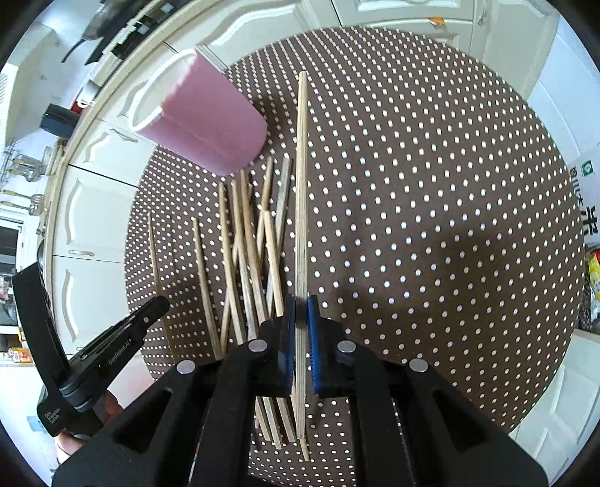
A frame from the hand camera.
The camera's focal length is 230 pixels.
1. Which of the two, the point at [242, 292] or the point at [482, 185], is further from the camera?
The point at [242, 292].
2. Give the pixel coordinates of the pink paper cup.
[202, 116]
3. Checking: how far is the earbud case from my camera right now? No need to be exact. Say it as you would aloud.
Not in this picture.
